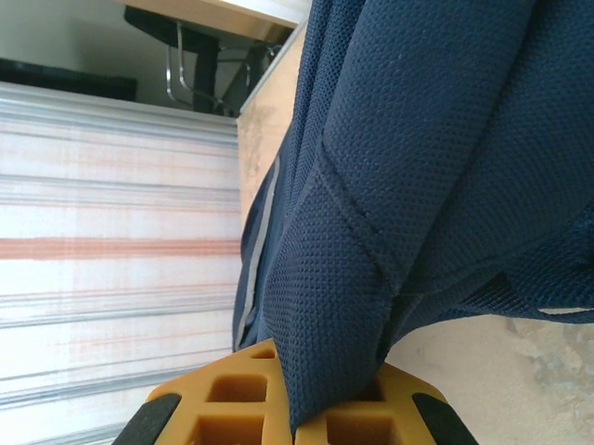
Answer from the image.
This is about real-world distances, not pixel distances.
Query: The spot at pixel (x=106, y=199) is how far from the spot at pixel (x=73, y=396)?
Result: 12.6 inches
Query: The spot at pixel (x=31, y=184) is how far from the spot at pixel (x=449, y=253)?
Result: 27.8 inches
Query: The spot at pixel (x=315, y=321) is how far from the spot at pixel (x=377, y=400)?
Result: 0.8 inches
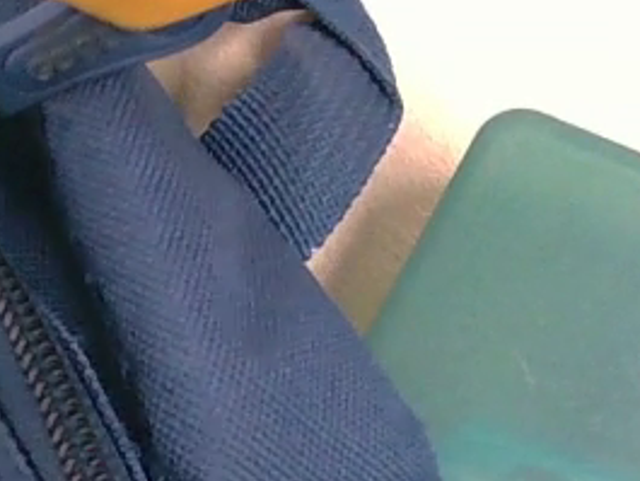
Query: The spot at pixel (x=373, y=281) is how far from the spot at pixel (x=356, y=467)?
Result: 2.5 inches
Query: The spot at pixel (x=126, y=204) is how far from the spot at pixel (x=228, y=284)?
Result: 0.6 inches
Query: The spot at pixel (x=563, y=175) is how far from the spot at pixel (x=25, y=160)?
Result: 3.2 inches
